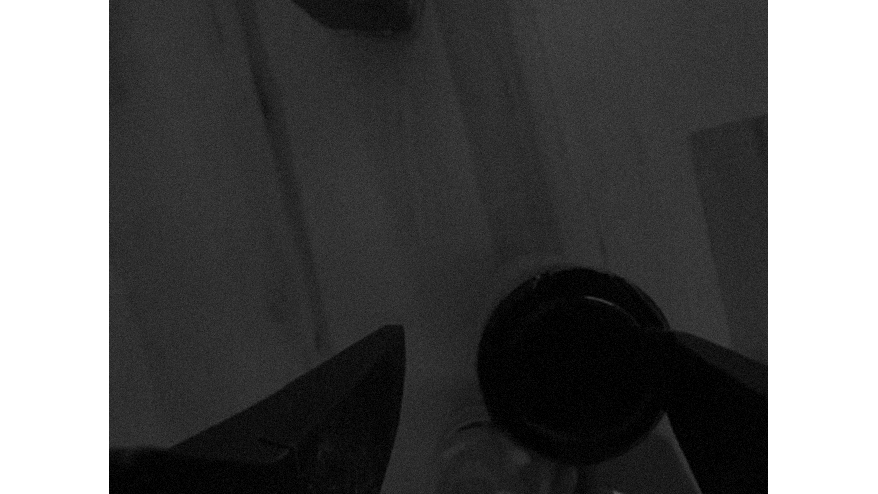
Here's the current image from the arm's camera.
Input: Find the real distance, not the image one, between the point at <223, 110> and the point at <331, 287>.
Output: Approximately 3.7 in.
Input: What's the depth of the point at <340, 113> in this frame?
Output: Approximately 8.8 in.
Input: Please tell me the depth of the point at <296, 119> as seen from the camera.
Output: Approximately 8.9 in.
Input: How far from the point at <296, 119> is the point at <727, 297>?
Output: Approximately 7.8 in.
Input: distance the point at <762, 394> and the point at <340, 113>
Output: Approximately 7.7 in.
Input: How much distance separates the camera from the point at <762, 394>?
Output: Approximately 2.6 in.
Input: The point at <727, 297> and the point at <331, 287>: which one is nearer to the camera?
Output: The point at <727, 297>.
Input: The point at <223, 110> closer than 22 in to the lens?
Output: Yes.
